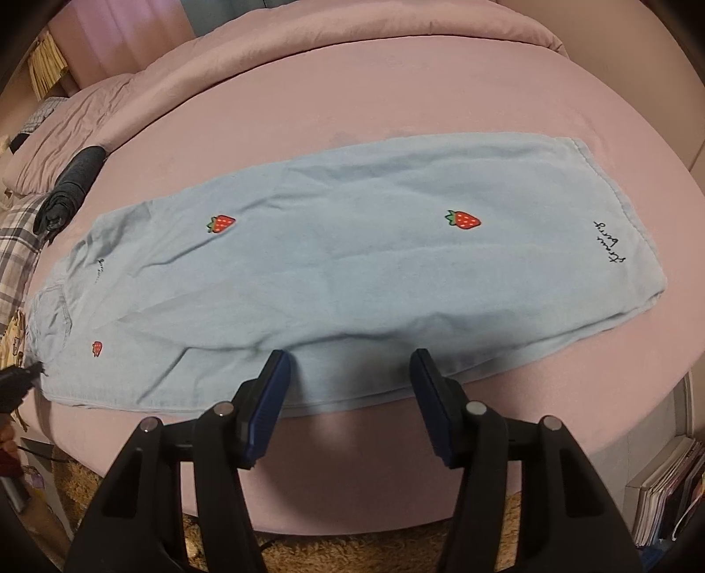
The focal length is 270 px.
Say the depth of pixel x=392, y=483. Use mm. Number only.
113
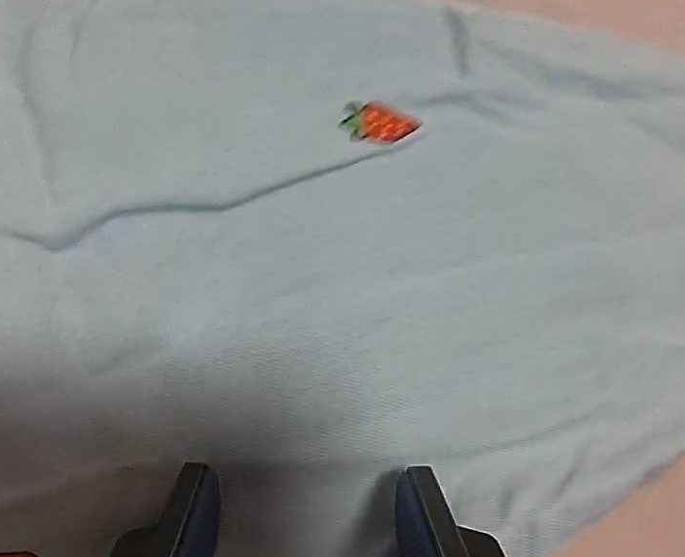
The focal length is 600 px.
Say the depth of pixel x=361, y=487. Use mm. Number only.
111
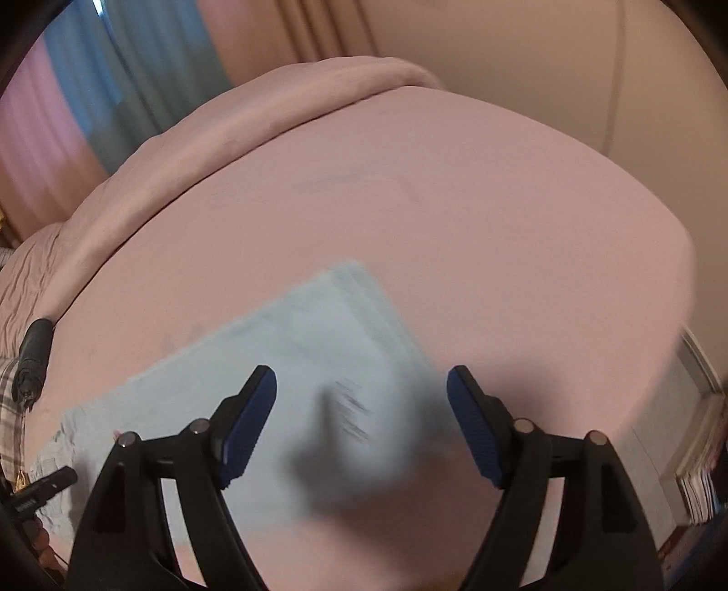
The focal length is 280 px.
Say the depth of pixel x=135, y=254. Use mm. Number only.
306
